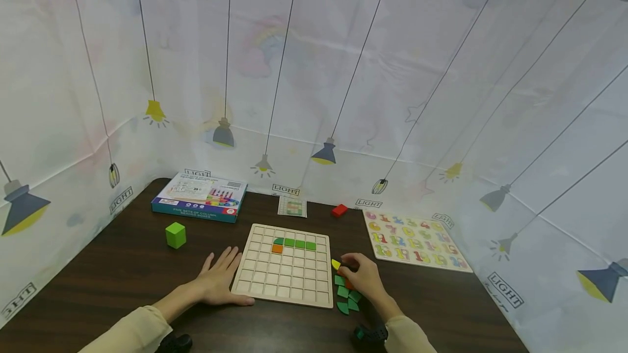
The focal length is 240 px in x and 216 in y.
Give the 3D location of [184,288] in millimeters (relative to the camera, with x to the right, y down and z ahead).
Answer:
(-217, 221, 431)

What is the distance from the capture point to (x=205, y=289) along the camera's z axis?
0.45m

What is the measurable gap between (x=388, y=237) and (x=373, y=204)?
0.435 feet

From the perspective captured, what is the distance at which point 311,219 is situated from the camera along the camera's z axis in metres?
0.76

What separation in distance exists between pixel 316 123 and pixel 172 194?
47.2 cm

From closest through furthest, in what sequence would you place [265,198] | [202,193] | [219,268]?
[219,268] < [202,193] < [265,198]

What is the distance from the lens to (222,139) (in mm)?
719

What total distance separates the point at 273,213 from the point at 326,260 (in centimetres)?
23.3

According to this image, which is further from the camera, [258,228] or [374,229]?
[374,229]

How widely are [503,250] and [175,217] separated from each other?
88.5 centimetres

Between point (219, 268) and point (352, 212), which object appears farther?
point (352, 212)

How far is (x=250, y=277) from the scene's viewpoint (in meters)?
0.55

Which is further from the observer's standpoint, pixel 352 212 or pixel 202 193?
pixel 352 212

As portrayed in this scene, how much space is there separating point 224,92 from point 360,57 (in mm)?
348

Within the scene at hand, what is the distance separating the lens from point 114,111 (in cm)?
54.8

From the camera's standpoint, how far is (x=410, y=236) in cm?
77.2

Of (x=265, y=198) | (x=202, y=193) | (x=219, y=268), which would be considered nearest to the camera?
(x=219, y=268)

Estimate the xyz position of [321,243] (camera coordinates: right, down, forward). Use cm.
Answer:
(4.5, 20.4, 67.8)

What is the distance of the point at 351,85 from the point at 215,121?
38.4 cm

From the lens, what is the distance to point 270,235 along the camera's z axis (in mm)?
671

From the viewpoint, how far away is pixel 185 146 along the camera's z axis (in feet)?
2.44

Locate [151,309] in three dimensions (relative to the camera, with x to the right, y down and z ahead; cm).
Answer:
(-24.0, 22.8, 37.7)

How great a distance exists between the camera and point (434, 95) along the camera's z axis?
0.59 metres
